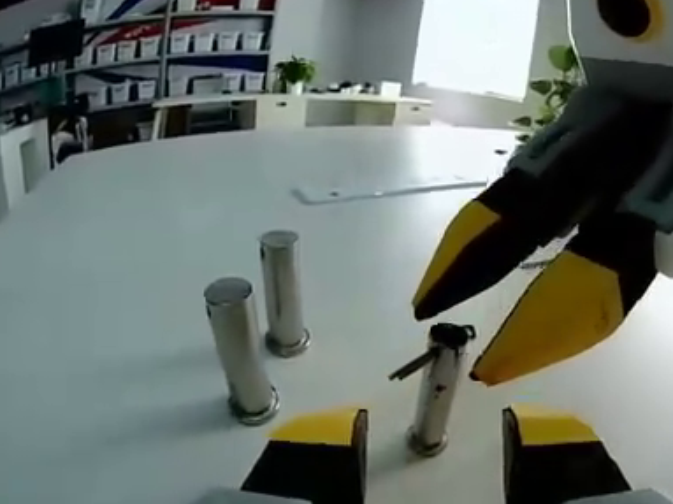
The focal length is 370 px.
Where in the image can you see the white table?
[104, 259]

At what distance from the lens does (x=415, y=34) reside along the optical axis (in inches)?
150.14

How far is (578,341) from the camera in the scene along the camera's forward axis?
0.086 metres

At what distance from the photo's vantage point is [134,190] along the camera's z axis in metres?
0.465

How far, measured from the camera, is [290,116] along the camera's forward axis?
2.774m

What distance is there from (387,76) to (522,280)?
4.827 meters

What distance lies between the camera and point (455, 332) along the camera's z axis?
0.116 metres

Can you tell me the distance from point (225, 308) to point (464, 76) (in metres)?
3.850

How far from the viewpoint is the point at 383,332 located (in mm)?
218

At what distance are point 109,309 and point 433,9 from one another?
4524mm

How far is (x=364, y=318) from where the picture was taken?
230 millimetres

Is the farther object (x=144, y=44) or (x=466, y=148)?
(x=144, y=44)

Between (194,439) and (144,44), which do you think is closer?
(194,439)

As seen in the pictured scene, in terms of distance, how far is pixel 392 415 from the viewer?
161mm

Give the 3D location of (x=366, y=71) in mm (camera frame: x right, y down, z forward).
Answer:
(326, -2611, 4939)

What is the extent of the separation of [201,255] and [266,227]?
0.078 metres

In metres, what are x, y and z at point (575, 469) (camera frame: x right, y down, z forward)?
(0.051, 0.052, 0.062)

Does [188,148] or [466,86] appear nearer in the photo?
[188,148]
